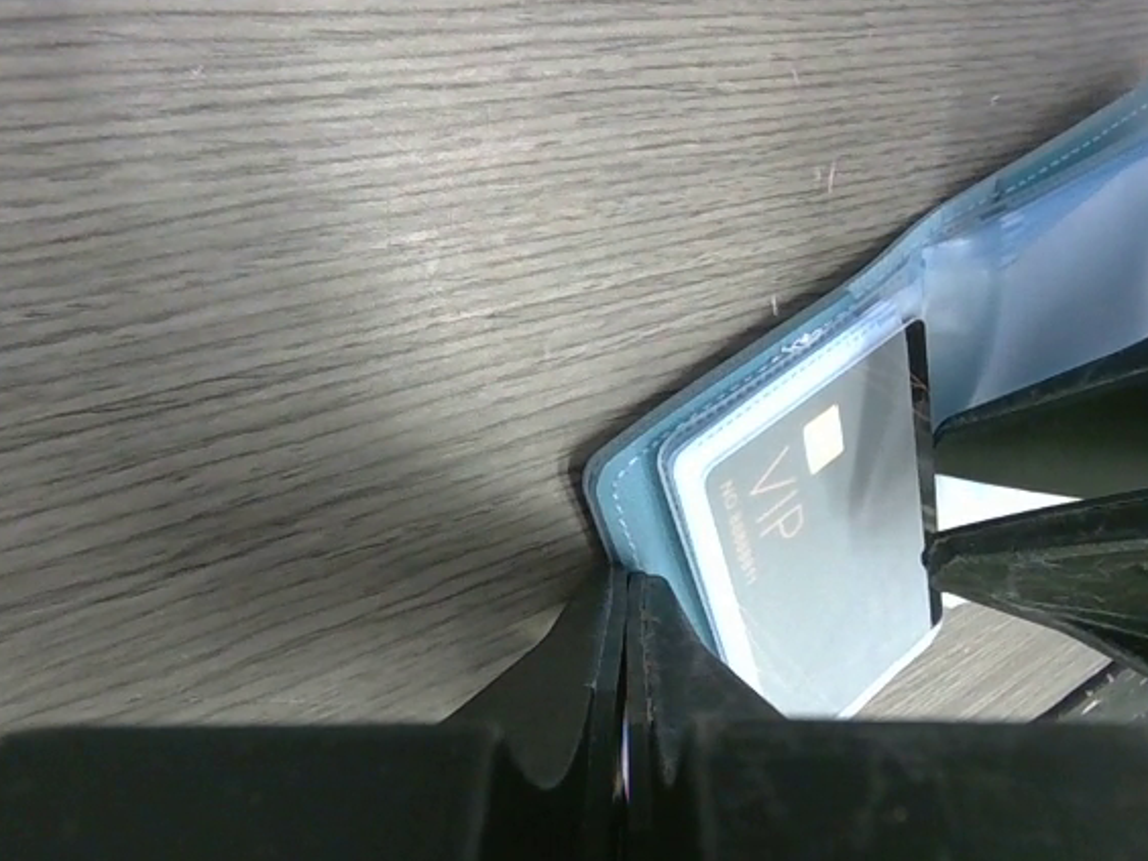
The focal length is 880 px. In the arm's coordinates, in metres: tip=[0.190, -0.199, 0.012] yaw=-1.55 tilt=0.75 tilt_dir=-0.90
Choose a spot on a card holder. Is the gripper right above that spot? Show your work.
Card holder: at (1035, 275)
Where the gripper would land: (611, 583)
Error right in the image ≈ 0.099 m
Error up in the image ≈ 0.041 m
Image right, in the arm's axes = (cos(yaw), sin(yaw)) = (cos(-1.55), sin(-1.55)) = (0.021, -1.000)
Image up, in the arm's axes = (-sin(yaw), cos(yaw)) = (1.000, 0.021)
Move = error right × image right + error up × image up = 0.099 × (0.021, -1.000) + 0.041 × (1.000, 0.021) = (0.043, -0.098) m
Target = tip + move = (0.190, -0.199) + (0.043, -0.098) = (0.233, -0.297) m
Distance to move = √(0.043² + (-0.098)²) = 0.107 m
Lined up (within 0.02 m)? 0.107 ≥ 0.02, so no
